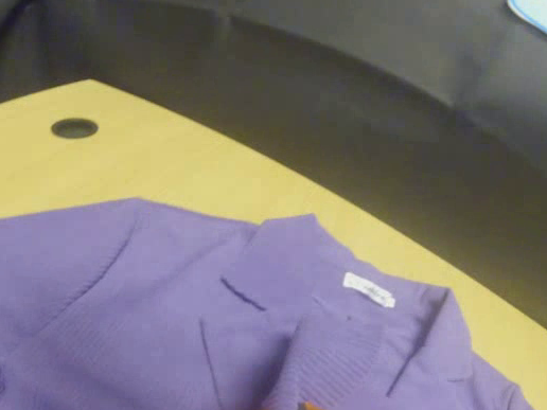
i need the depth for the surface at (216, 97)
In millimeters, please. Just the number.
417

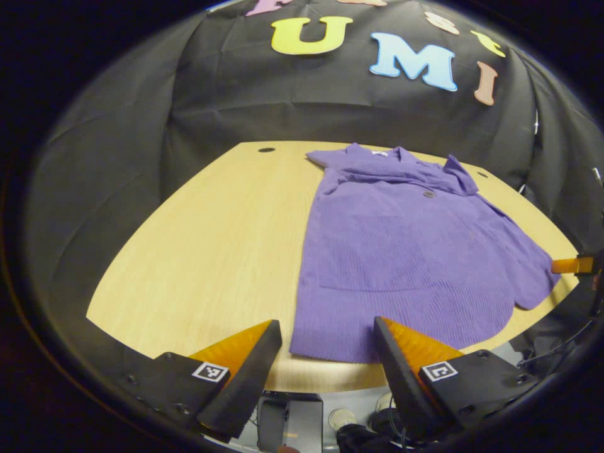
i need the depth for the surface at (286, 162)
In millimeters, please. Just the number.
537

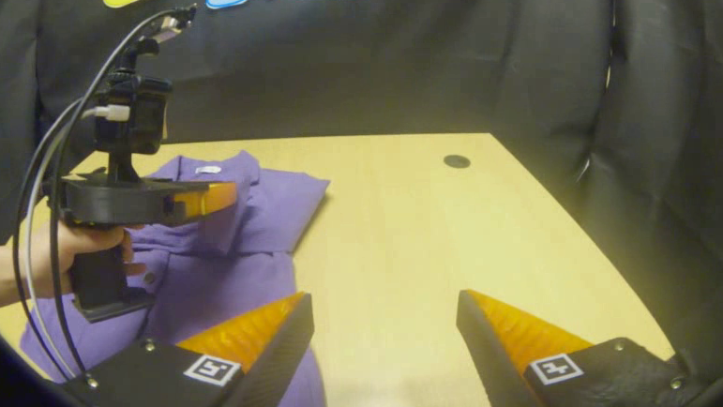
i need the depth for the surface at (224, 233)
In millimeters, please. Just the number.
318

